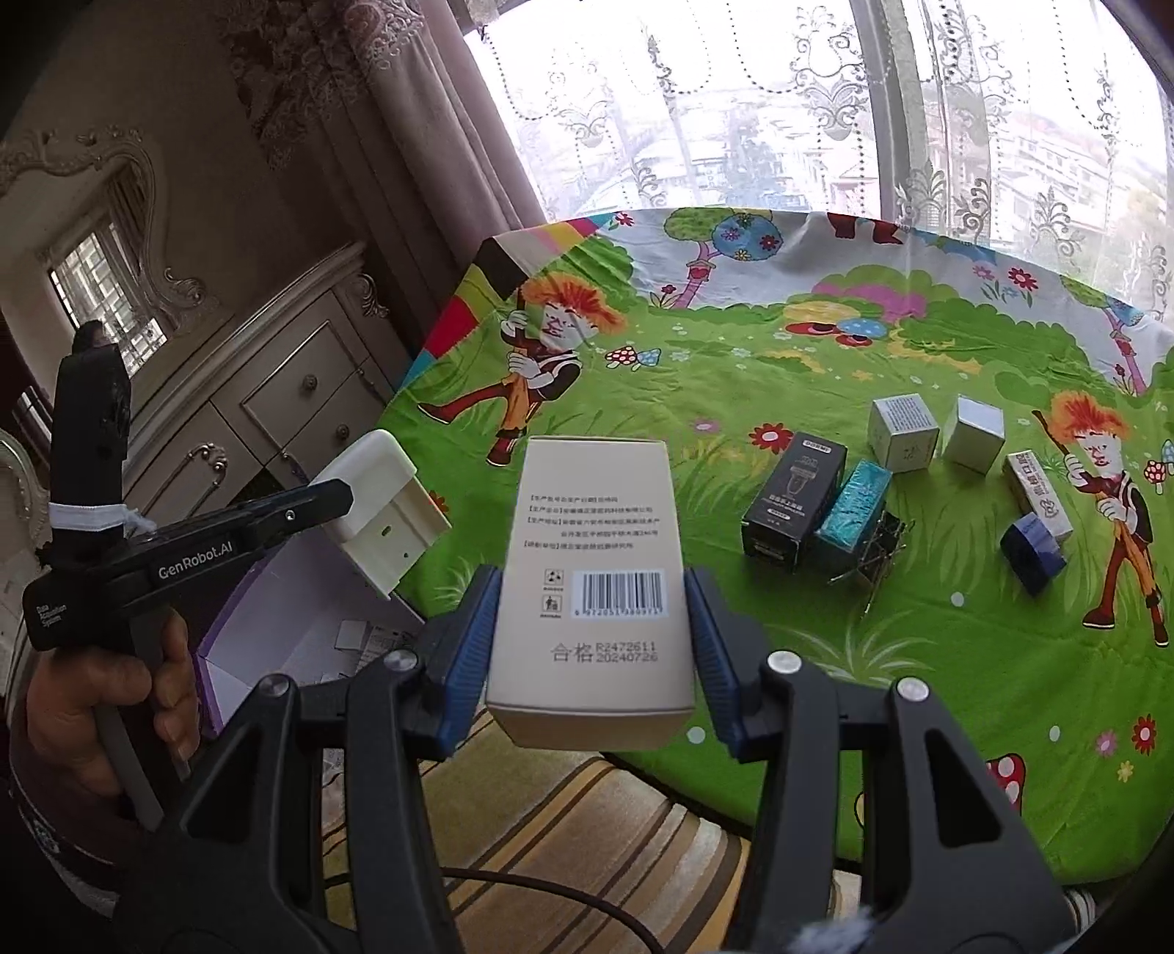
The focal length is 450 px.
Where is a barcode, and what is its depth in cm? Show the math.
Pixel: (625, 594)
Endpoints: (574, 594), (663, 593)
Apparent span = sqrt((663 - 574)^2 + (594 - 593)^2) = 89 px
Physical span ≈ 2.3 cm
Distance = focal length * physical span / apparent span = 450 * 2.3 / 89 = 11.6 cm
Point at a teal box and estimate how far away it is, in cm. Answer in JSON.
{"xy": [845, 528], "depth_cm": 23.1}
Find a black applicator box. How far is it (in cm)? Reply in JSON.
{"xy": [797, 494], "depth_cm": 25.0}
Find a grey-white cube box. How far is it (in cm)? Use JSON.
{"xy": [902, 428], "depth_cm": 25.3}
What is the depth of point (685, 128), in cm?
53.9
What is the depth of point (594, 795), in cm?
16.4
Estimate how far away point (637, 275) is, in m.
0.567
